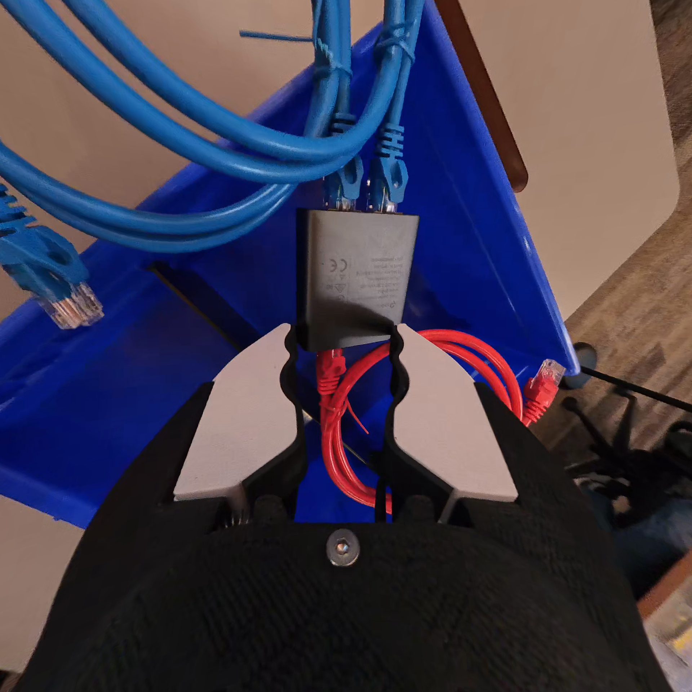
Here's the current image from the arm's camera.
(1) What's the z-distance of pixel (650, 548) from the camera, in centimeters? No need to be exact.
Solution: 103 cm
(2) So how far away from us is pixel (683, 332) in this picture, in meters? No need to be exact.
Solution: 1.63 m
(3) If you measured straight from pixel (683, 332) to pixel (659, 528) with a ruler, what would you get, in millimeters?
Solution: 1187 mm
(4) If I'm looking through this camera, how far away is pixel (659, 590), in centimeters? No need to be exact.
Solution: 83 cm
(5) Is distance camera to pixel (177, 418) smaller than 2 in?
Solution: Nope
